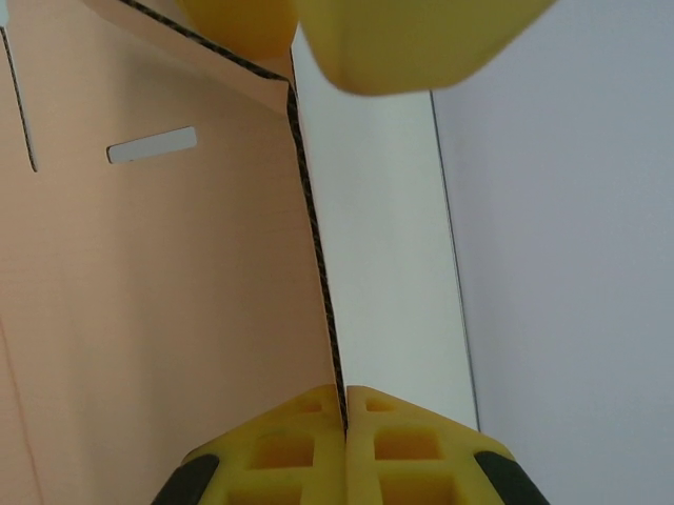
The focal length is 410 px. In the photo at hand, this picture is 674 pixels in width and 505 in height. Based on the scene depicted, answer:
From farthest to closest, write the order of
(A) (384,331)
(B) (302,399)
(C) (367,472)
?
(A) (384,331) > (B) (302,399) > (C) (367,472)

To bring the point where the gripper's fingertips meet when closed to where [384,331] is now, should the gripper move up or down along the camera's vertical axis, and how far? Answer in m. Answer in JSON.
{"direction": "down", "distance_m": 0.039}

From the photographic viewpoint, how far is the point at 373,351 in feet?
1.186

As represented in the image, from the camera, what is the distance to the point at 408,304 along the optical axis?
41.2 centimetres

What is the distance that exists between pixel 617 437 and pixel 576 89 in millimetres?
362

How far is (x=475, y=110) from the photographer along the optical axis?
495 millimetres

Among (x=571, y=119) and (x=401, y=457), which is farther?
(x=571, y=119)

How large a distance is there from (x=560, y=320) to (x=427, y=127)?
26.5 cm

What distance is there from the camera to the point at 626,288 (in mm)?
413

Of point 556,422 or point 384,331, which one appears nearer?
point 384,331

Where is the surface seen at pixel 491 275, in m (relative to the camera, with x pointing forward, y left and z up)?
(0.495, -0.183, -0.029)

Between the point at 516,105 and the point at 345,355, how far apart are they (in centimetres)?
34.5

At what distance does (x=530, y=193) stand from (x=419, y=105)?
16.1cm

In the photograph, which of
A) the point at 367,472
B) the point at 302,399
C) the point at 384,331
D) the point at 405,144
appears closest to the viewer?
the point at 367,472

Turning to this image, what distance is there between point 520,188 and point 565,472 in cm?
31.7

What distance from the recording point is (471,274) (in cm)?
50.8

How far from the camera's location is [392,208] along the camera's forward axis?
410mm

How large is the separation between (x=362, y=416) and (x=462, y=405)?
1.502 feet

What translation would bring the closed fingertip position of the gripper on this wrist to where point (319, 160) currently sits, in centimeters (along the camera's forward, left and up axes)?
(23.9, 1.7, 10.9)

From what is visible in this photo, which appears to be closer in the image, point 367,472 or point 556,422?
point 367,472

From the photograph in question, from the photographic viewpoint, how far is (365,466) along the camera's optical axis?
0.198 ft

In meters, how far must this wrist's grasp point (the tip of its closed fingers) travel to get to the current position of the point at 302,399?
0.015

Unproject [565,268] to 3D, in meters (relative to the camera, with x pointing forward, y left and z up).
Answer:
(0.446, -0.246, -0.019)

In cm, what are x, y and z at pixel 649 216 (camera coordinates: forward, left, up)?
(39.7, -30.2, 3.4)

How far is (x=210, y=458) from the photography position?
0.063 meters

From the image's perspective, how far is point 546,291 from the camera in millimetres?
459

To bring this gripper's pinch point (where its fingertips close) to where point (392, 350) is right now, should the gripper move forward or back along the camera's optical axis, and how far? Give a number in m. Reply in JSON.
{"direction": "forward", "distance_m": 0.291}
